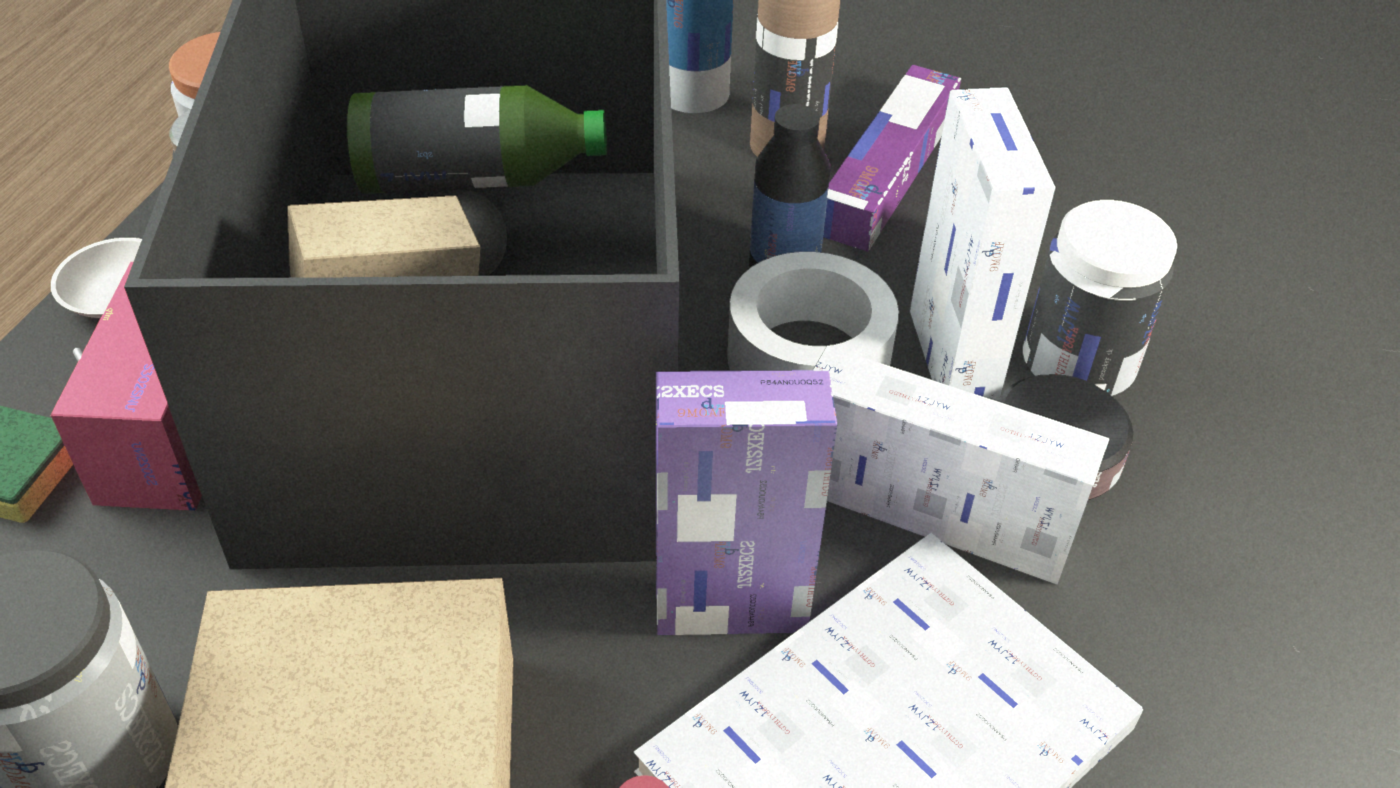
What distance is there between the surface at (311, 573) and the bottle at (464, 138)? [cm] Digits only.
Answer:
30.1
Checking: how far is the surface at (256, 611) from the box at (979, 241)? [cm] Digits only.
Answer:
44.7
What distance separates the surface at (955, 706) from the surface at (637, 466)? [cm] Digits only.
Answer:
21.2
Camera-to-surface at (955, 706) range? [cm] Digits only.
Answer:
71.9
